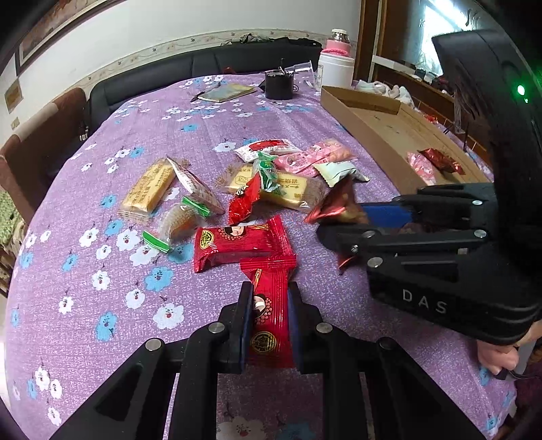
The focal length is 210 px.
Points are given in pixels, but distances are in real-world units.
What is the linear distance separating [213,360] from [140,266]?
10.9cm

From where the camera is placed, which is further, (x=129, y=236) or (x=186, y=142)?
(x=186, y=142)

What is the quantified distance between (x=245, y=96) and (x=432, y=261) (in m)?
0.446

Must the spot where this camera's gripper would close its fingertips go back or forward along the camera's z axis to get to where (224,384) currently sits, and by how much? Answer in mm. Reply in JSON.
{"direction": "back", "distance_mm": 38}

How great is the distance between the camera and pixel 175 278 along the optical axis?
0.438 ft

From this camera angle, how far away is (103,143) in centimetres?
26.1

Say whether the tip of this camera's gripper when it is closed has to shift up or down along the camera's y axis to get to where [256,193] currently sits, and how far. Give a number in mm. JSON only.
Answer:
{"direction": "up", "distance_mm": 63}

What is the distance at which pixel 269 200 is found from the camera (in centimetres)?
17.2

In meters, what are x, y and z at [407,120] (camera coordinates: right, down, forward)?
(0.300, -0.244, 0.323)

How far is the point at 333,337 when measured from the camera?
69 mm

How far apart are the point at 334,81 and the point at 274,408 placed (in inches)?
21.24

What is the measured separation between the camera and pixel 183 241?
0.498ft

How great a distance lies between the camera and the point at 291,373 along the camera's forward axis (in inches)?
3.85

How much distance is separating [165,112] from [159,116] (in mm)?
24

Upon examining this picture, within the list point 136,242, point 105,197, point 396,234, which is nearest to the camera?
point 396,234

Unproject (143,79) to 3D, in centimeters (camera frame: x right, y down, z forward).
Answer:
(-82.5, -102.7, 90.4)

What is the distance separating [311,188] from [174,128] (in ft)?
0.803

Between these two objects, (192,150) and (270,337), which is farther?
(192,150)

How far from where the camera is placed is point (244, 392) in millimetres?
90

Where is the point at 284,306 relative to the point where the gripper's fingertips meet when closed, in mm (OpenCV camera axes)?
(9, 3, -27)

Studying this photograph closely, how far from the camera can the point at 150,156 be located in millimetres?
229

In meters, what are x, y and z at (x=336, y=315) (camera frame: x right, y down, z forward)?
(0.043, 0.052, 0.119)

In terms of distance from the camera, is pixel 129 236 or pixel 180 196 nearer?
pixel 129 236

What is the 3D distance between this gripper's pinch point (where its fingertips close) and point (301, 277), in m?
0.025

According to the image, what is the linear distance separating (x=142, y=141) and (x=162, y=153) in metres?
0.071

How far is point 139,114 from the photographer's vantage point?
34.5 cm

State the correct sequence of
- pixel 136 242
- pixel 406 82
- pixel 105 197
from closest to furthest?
pixel 136 242, pixel 105 197, pixel 406 82
